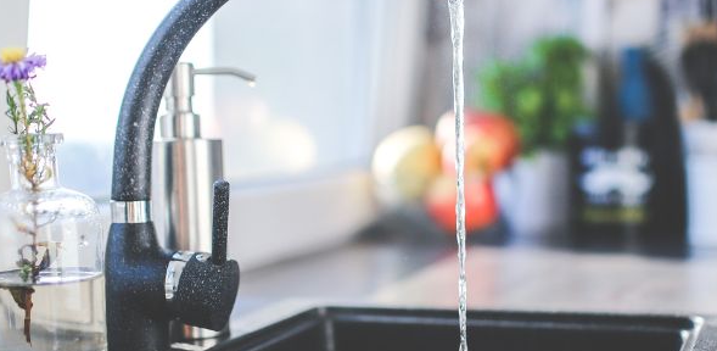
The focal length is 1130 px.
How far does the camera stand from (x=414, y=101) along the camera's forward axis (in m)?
2.27

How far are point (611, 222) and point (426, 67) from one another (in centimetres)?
51

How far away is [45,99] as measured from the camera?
1174 mm

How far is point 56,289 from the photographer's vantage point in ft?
2.41

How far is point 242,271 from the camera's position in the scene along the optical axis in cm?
158

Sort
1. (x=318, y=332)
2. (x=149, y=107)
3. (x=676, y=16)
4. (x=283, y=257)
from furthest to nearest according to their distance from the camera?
(x=676, y=16) → (x=283, y=257) → (x=318, y=332) → (x=149, y=107)

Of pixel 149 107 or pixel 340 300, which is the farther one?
pixel 340 300

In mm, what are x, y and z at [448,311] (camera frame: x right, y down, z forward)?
(85, 128, 1066)

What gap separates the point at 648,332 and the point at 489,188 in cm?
103

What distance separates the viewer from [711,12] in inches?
79.9

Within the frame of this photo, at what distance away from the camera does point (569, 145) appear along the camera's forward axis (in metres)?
2.08

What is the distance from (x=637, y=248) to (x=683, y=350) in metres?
0.96

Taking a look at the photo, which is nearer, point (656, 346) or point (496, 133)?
point (656, 346)

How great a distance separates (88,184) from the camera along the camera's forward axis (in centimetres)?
128

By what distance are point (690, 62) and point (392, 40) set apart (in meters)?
0.56

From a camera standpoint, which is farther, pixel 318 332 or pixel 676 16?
pixel 676 16

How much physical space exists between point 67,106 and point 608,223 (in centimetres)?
112

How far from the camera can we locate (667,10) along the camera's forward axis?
2097 millimetres

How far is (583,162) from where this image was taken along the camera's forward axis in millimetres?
2056

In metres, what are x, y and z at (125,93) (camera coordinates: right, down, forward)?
(-0.18, -0.06, 0.87)

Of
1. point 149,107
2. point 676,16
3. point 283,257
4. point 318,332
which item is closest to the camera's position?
point 149,107

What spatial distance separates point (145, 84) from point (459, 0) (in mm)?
248

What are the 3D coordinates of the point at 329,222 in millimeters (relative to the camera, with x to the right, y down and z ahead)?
(-49, 79, 1911)
